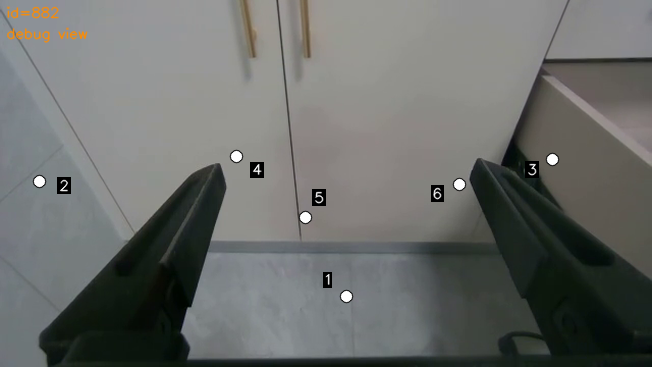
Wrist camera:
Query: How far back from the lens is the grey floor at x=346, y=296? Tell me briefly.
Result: Relative to the camera, the grey floor at x=346, y=296 sits at a depth of 771 millimeters.
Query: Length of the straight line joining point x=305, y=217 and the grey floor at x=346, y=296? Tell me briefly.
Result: Point x=305, y=217 and the grey floor at x=346, y=296 sit about 216 millimeters from each other.
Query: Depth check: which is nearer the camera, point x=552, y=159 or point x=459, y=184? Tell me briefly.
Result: Of point x=552, y=159 and point x=459, y=184, the one in front from the camera's view is point x=552, y=159.
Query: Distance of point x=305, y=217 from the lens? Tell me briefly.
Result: Point x=305, y=217 has a depth from the camera of 715 millimeters.
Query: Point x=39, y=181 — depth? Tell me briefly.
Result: Relative to the camera, point x=39, y=181 sits at a depth of 554 millimeters.
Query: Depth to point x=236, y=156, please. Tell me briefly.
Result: The z-distance from the camera to point x=236, y=156 is 611 millimeters.
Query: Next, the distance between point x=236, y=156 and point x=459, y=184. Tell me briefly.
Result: The estimated distance from point x=459, y=184 to point x=236, y=156 is 429 millimeters.
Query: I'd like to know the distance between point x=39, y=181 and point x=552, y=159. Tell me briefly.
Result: The distance separating point x=39, y=181 and point x=552, y=159 is roughly 825 millimeters.
